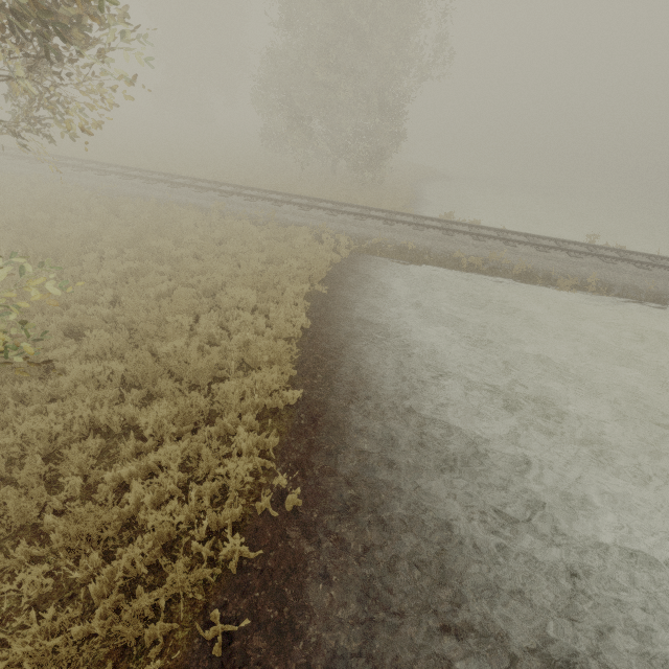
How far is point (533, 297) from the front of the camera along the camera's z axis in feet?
43.6

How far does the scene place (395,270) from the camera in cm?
1344

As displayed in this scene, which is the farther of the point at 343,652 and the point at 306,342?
the point at 306,342

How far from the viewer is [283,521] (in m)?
4.91

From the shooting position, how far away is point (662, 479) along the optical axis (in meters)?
6.61

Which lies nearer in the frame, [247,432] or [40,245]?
[247,432]

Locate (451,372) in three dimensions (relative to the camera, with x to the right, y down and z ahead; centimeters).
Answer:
(294, 96, 845)

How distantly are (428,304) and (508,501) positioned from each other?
22.5 ft

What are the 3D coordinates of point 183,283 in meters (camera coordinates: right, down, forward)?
(-4.41, -1.48, 9.77)

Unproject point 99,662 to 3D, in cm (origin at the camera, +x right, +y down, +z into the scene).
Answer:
(-247, 344, 352)

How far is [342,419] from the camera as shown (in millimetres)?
6656

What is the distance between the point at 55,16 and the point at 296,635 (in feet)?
30.6

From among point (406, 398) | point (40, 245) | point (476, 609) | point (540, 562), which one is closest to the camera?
point (476, 609)

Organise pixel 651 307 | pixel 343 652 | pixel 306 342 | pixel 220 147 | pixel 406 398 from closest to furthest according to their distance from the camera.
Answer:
pixel 343 652, pixel 406 398, pixel 306 342, pixel 651 307, pixel 220 147

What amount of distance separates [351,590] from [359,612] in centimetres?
24

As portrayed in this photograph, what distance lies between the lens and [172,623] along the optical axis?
359 centimetres

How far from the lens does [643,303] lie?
13391 millimetres

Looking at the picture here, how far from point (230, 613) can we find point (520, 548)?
4.20 meters

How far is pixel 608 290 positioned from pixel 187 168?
2587 cm

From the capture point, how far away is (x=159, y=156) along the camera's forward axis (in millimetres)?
25484

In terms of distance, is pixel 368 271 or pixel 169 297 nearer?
pixel 169 297

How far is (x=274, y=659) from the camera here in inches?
146
